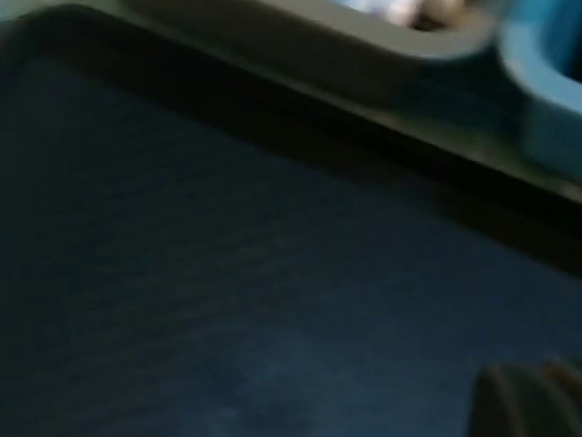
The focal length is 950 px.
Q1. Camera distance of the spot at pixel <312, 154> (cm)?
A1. 47.3 centimetres

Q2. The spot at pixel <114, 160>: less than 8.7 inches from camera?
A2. No

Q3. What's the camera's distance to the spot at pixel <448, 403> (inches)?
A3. 16.5 inches

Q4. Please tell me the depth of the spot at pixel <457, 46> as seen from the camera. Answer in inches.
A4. 16.0 inches

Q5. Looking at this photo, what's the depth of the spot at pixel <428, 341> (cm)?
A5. 43.1 centimetres

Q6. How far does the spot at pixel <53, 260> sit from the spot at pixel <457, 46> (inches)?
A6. 7.9 inches

